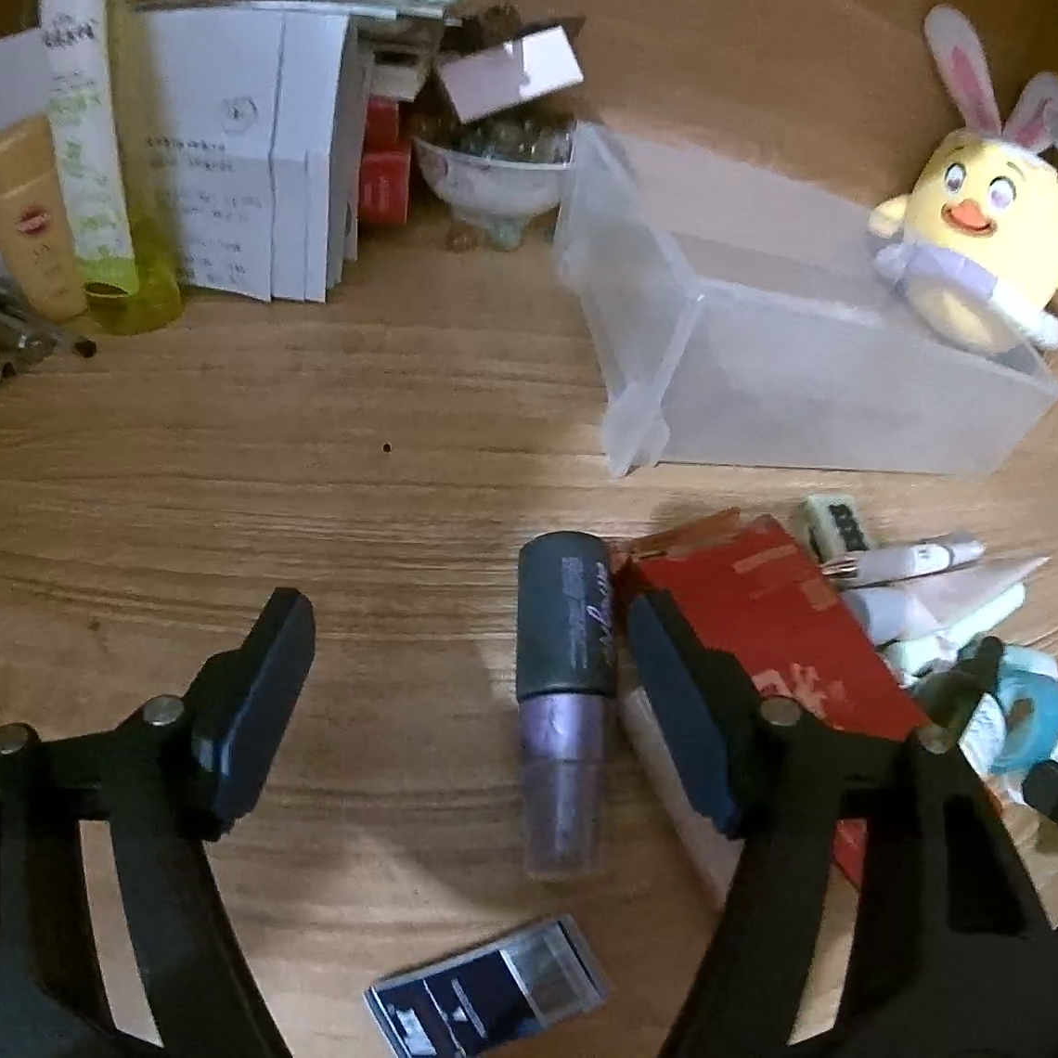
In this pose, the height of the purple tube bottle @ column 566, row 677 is 27 millimeters.
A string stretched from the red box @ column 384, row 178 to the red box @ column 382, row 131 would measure 25 millimeters.
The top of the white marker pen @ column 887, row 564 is 30 millimeters above the shelf.
